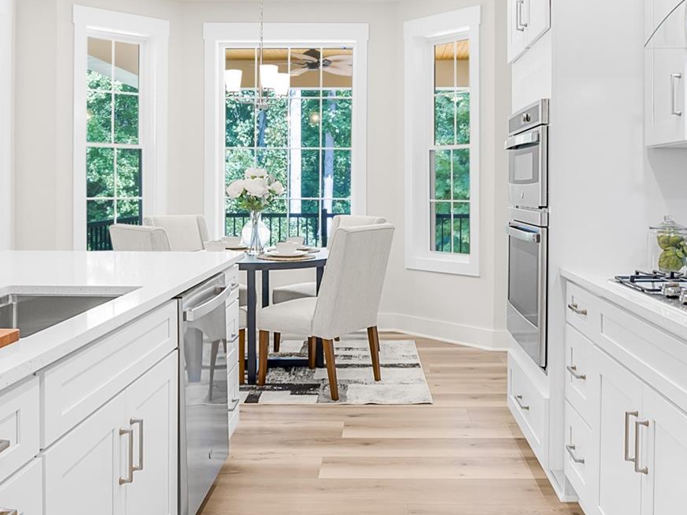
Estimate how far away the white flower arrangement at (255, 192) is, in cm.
503.9
